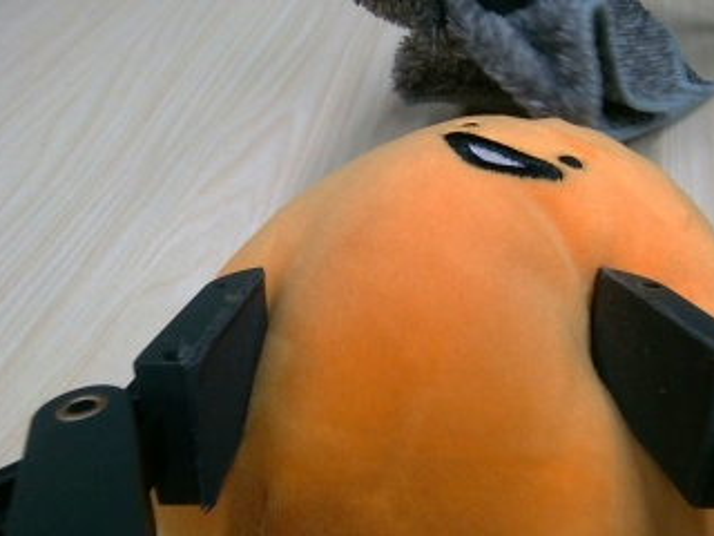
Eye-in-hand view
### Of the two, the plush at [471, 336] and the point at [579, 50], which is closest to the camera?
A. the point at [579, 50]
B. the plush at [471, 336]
B

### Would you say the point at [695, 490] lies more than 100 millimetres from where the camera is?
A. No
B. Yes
A

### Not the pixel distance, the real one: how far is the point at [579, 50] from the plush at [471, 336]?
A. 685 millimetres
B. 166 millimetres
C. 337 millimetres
B

